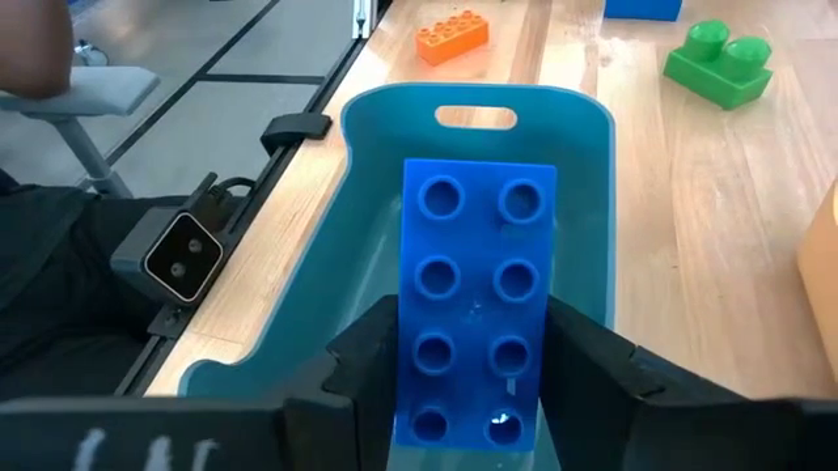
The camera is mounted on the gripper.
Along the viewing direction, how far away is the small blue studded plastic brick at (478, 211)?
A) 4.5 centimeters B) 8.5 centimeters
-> B)
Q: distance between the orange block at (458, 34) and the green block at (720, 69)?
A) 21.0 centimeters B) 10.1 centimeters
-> A)
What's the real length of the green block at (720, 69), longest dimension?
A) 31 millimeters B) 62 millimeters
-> B)
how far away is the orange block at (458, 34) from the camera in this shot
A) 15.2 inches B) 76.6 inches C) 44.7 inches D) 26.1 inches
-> A)
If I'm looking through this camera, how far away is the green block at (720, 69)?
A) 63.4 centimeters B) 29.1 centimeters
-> B)
